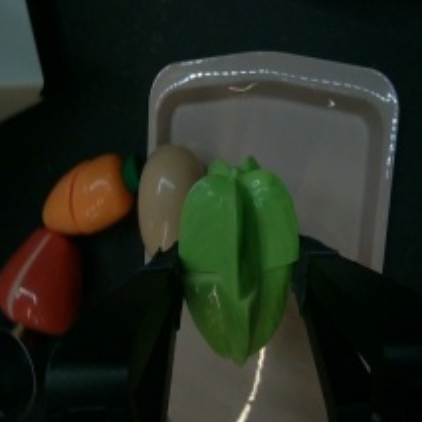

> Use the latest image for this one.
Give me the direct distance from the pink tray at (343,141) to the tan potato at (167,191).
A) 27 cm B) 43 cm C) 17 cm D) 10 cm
D)
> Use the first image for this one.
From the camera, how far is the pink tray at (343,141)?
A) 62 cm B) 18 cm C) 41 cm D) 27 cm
B)
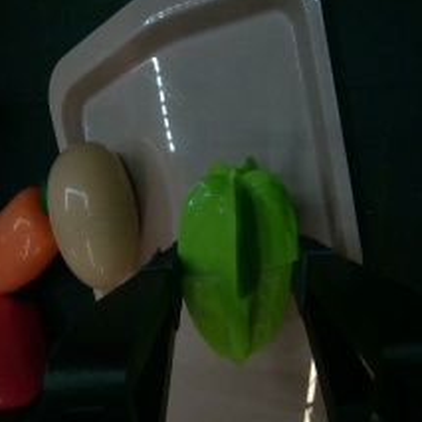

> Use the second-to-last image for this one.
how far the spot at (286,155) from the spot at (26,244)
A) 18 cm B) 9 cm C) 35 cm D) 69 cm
A)
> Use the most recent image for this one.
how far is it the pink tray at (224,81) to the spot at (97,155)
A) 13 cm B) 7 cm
B)
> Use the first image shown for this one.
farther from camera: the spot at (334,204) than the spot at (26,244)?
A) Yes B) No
B)
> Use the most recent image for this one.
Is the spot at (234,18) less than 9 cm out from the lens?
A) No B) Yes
A)
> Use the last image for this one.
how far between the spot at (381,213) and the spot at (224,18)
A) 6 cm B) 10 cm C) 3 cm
B)
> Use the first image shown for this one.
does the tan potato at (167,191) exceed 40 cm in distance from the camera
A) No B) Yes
A)
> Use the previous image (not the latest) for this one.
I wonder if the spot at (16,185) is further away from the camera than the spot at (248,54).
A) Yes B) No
A)
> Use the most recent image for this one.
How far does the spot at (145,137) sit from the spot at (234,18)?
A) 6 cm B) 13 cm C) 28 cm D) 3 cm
A)
